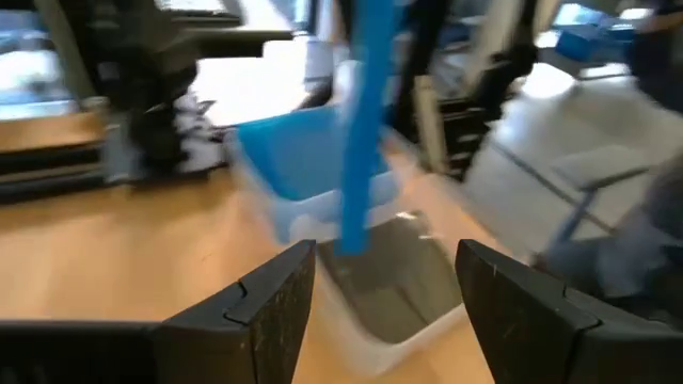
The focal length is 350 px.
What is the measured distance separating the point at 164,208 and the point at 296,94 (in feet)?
1.11

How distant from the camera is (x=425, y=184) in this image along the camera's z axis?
0.40 meters

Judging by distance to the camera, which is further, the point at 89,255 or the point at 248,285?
the point at 89,255

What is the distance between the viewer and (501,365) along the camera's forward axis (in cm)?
7.9

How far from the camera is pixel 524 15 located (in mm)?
601

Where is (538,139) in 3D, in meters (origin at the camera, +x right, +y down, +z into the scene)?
(1.330, -0.388, 2.358)

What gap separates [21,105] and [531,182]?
106.38 inches

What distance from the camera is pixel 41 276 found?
0.31 meters

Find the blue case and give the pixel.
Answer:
[358, 128]

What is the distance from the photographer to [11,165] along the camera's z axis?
38.1 centimetres

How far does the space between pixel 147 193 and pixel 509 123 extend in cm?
256.1

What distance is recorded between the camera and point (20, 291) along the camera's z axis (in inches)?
11.73

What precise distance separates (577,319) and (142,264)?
371mm

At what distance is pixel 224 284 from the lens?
1.108ft

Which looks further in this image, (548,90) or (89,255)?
(548,90)

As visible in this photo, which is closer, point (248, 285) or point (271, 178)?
point (248, 285)

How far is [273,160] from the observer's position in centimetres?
36.9

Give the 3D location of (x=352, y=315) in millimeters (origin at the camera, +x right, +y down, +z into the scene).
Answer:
(8, 114, 329)
